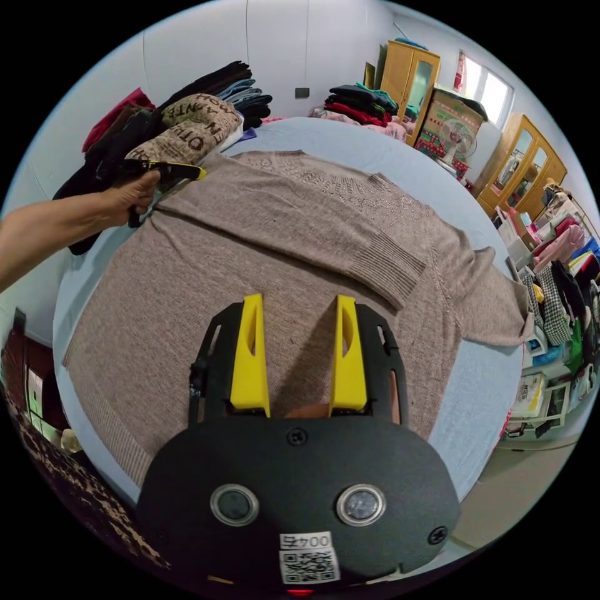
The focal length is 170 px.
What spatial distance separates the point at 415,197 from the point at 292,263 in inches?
10.94

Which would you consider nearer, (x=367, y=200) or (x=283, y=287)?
(x=283, y=287)

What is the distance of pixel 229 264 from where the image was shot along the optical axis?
6.82 inches

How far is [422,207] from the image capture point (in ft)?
0.750

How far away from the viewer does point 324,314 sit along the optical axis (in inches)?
6.10

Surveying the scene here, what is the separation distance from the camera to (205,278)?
0.166 metres

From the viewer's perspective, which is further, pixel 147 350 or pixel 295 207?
pixel 295 207

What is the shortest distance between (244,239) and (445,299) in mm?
245

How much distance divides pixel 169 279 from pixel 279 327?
143 millimetres

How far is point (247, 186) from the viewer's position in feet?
0.735

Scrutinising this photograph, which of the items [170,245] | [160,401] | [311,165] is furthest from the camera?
[311,165]

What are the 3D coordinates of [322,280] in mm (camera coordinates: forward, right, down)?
(168, 21, -22)

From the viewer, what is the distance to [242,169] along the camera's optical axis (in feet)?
0.821

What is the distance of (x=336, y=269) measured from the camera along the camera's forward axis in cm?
16.5

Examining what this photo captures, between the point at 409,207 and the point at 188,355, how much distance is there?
362 mm

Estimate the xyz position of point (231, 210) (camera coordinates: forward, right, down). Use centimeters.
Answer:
(20.1, -9.2, -12.3)

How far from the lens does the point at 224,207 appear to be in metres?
0.204

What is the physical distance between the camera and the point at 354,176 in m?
0.254

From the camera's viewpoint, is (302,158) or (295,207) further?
(302,158)

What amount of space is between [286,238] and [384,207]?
164 millimetres

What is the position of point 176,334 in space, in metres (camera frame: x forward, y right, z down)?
(0.143, -0.122, 0.030)

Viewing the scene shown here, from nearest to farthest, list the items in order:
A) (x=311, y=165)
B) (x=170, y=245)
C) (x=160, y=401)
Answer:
(x=160, y=401) < (x=170, y=245) < (x=311, y=165)

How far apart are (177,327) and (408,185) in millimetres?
440
